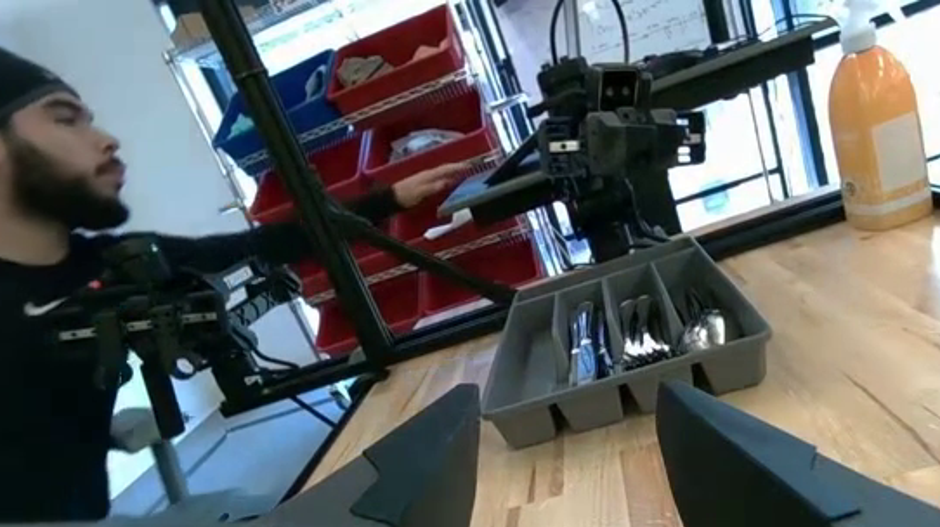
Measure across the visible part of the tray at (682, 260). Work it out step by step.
True size: about 23.9 cm
Edges: (489, 373), (748, 303)
Size in the image = sqrt((748 - 489)^2 + (373 - 303)^2) = 268 px
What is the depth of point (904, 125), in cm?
59.2
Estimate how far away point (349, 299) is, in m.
0.776
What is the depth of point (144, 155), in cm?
249.6
